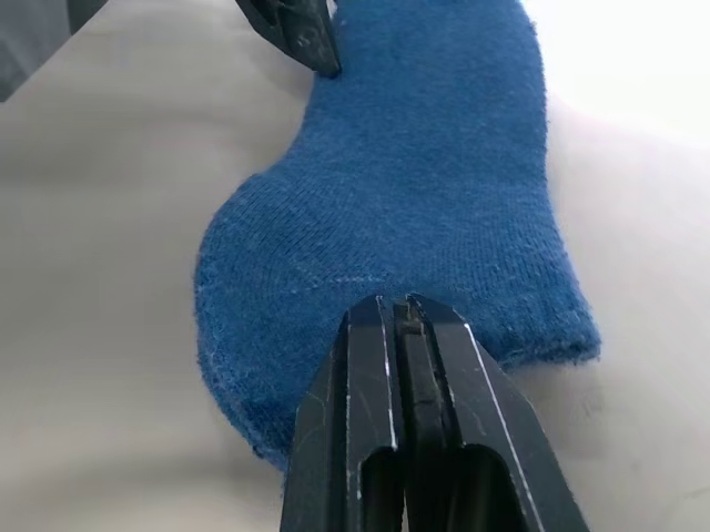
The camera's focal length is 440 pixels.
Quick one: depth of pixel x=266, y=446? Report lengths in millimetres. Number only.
81
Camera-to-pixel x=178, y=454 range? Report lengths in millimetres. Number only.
92
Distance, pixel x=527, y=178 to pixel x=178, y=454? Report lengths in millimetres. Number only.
115
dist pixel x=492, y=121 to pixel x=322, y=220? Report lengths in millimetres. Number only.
68
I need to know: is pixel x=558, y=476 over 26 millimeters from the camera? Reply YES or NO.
YES
